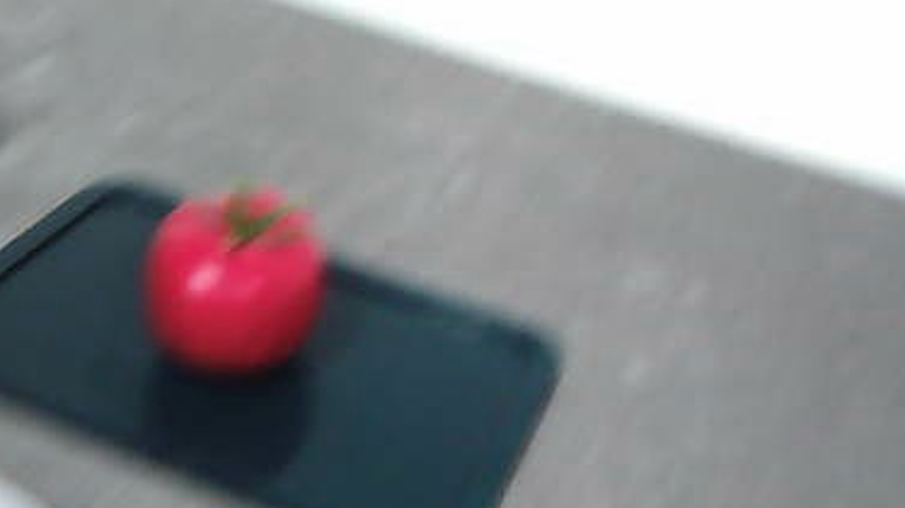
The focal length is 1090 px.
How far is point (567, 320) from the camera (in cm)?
56.9
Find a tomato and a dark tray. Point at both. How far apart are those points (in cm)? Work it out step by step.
Tomato: pixel (235, 262), depth: about 45.2 cm
Dark tray: pixel (385, 439), depth: about 47.5 cm
Offset across the image: about 9.7 cm
Depth offset = 47.5 - 45.2 = 2.3 cm
Total distance = sqrt(offset across the image^2 + depth offset^2) = sqrt(9.7^2 + 2.3^2) = 10.0 cm
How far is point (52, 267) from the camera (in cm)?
52.7
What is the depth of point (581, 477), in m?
0.484
